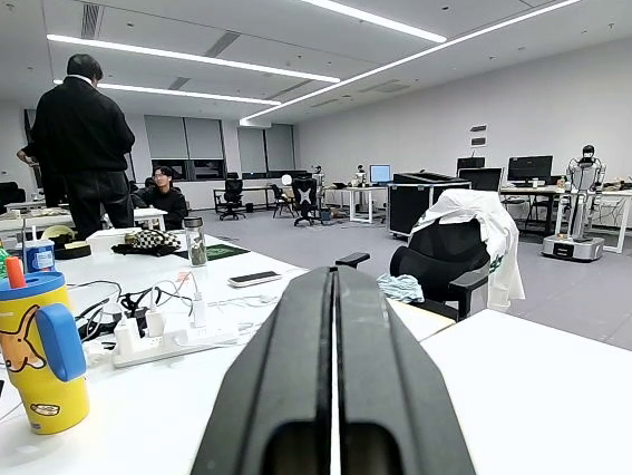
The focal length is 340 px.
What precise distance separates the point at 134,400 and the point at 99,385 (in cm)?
9.6

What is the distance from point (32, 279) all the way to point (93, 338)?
0.296m

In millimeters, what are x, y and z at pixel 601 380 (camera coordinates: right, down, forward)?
(426, 214, 478)

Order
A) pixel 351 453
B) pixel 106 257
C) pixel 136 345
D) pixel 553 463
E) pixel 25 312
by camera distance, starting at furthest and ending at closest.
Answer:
pixel 106 257 > pixel 136 345 > pixel 25 312 > pixel 553 463 > pixel 351 453

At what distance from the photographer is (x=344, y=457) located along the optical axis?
51 millimetres

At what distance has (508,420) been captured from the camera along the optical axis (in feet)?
1.367

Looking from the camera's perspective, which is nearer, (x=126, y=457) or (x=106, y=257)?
(x=126, y=457)

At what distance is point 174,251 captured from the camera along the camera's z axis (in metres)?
1.553

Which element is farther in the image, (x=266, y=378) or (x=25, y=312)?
(x=25, y=312)

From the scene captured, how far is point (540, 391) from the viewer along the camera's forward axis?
1.529ft

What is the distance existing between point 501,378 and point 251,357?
0.564 metres

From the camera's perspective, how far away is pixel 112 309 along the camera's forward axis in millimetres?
859

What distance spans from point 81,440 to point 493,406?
550mm

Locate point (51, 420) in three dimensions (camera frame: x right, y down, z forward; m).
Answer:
(-0.355, 0.247, 0.455)

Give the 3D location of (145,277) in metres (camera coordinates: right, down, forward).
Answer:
(-0.587, 0.138, 1.187)

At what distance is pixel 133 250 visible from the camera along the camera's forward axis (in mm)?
1603

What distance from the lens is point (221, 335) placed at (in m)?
0.670

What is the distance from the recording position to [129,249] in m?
1.615

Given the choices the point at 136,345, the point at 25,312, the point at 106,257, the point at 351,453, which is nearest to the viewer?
the point at 351,453

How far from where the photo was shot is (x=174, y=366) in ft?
1.991

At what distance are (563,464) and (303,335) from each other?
1.482 feet

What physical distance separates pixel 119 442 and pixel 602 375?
27.39 inches
